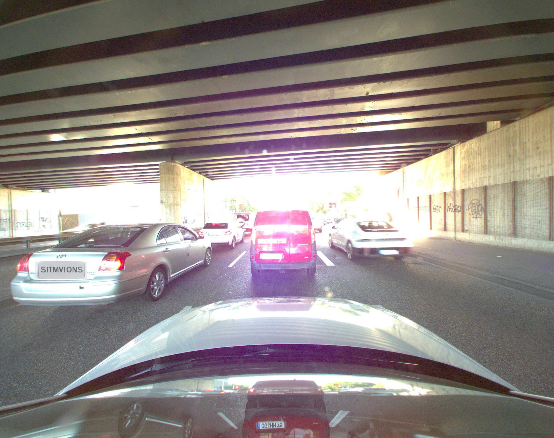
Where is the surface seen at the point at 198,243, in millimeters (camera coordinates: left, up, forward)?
(2298, -723, 5807)

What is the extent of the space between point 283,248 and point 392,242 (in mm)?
3501

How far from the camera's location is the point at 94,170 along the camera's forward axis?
15186 millimetres

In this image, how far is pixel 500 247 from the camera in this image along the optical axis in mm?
7658

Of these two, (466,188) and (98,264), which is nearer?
(98,264)

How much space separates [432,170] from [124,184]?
27.0m

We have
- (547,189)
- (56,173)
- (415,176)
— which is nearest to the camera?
(547,189)

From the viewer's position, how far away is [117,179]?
732 inches

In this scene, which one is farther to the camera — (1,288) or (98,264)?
(1,288)

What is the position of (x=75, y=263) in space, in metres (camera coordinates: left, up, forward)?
(3.03, -0.66, 3.06)

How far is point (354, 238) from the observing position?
6941 mm

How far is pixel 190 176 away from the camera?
14.5m

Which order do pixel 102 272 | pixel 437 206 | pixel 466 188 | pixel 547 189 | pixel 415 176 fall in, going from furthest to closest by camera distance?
1. pixel 415 176
2. pixel 437 206
3. pixel 466 188
4. pixel 547 189
5. pixel 102 272

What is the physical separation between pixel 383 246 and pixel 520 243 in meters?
5.68

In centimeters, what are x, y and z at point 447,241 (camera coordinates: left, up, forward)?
(-783, -112, 972)

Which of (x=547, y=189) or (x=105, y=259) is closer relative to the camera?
(x=105, y=259)

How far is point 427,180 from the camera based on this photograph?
12.1 m

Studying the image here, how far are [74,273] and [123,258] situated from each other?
2.01 feet

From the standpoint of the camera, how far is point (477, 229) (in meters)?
9.09

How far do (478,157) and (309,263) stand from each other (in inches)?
370

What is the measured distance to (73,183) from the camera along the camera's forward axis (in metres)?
20.3

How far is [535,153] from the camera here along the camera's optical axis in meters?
6.90

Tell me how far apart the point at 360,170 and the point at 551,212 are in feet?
40.3
